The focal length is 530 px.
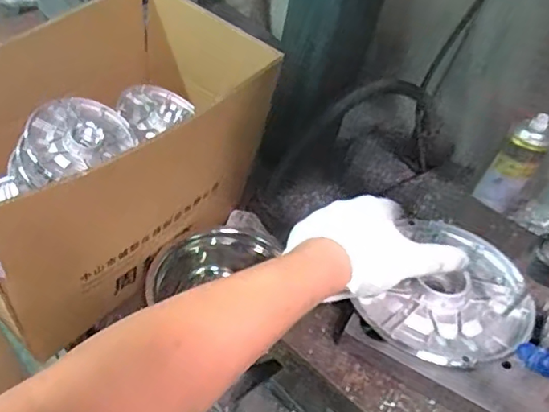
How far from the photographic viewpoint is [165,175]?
0.662m

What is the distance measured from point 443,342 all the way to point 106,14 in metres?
0.637

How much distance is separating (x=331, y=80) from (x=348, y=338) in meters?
0.517

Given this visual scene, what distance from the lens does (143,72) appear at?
865 mm

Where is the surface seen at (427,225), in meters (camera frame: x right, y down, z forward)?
(0.127, 0.019, 0.510)

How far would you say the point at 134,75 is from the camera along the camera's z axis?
856 millimetres

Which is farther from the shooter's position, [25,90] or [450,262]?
[25,90]

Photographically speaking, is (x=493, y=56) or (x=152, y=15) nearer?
(x=152, y=15)

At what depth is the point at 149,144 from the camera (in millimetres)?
601

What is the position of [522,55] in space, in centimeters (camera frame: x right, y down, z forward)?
(46.6, -29.2, 120.6)

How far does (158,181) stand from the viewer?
65.7 cm

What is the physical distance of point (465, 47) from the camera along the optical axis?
4.042 ft

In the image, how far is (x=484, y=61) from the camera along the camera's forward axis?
123.4 cm

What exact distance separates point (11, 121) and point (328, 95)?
0.480m

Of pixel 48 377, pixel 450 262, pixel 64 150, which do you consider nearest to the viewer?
pixel 48 377

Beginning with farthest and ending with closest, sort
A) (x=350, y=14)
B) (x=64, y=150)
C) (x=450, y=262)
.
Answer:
(x=350, y=14)
(x=64, y=150)
(x=450, y=262)

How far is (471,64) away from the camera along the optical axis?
124.3 cm

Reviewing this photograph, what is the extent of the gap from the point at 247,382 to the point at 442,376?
1.015 ft

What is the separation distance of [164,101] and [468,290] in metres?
0.467

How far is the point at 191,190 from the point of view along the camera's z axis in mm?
743

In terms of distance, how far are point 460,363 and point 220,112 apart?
0.390m

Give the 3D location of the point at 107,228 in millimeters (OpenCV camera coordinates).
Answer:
(-207, 28, 631)

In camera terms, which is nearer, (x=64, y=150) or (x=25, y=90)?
(x=64, y=150)
